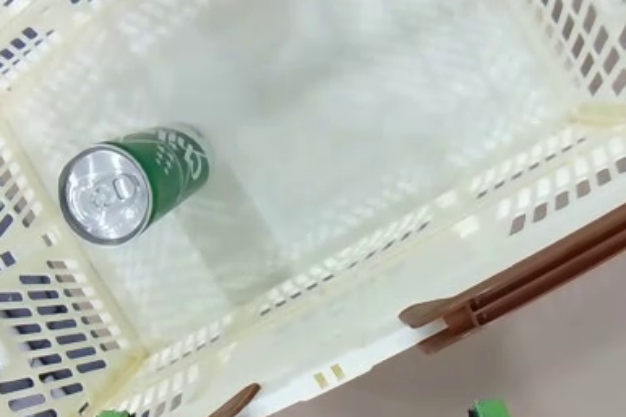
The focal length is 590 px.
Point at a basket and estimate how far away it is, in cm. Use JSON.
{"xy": [458, 75], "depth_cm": 36.5}
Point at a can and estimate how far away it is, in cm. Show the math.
Pixel: (119, 185)
Endpoints: (114, 140), (154, 222)
Apparent span = sqrt((154 - 114)^2 + (222 - 140)^2) = 91 px
Physical span: about 4.5 cm
Distance = focal length * physical span / apparent span = 590 * 4.5 / 91 = 29.2 cm
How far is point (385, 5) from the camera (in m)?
0.360
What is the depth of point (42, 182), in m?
0.420
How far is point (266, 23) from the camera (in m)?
0.373
